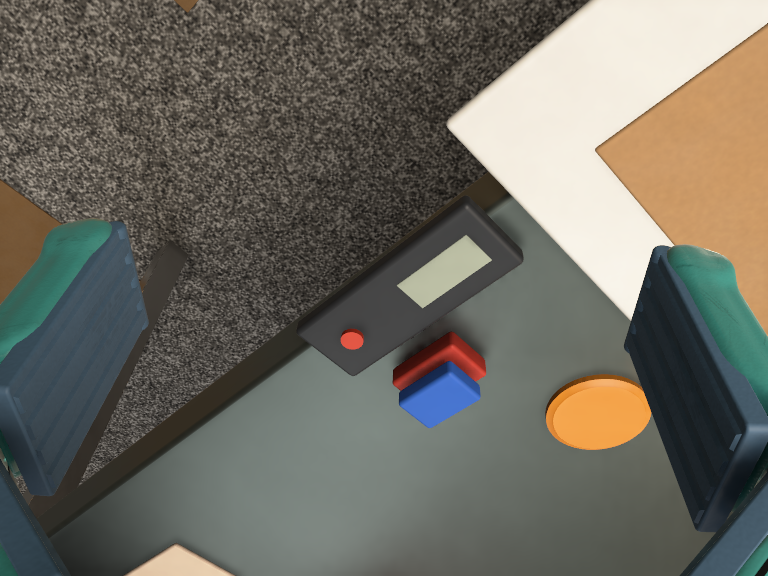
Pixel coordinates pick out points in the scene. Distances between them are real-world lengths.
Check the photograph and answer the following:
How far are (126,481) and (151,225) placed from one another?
2.844 feet

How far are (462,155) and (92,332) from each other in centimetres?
121.1

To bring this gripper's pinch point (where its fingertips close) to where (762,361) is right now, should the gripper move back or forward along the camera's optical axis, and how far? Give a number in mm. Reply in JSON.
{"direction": "back", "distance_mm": 34}

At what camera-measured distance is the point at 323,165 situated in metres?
1.313

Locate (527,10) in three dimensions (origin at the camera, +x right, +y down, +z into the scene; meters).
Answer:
(0.231, -0.446, 1.128)

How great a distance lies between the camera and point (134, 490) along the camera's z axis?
643mm

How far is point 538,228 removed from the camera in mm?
453

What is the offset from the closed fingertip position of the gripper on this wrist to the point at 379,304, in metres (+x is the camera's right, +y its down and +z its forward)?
(-0.003, 0.012, 0.342)

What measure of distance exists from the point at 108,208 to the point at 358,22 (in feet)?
2.053

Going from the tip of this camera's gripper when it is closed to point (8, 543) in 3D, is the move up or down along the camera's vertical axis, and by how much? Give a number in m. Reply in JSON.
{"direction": "down", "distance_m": 0.029}

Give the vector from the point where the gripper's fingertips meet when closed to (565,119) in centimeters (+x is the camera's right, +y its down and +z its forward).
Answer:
(10.3, -9.5, 26.3)

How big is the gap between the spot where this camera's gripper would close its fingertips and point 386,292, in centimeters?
33.5

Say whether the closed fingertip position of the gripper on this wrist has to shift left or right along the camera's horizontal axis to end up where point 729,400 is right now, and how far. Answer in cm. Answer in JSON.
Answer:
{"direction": "right", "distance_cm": 4.8}

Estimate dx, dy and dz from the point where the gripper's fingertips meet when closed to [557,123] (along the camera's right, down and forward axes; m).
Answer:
(0.099, -0.093, 0.265)

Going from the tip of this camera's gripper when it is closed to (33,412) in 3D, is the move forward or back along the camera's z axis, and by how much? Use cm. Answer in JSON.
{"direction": "back", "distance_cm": 3.4}

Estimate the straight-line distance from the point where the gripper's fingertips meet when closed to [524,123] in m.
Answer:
0.293

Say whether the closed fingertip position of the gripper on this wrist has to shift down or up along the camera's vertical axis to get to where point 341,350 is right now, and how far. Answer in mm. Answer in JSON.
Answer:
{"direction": "down", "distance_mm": 46}

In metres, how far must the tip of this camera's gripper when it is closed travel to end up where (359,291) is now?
0.336

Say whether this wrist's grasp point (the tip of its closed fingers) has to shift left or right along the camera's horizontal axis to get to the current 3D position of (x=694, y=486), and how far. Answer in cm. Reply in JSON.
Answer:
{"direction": "right", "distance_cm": 4.7}

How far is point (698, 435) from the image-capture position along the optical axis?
0.351 ft
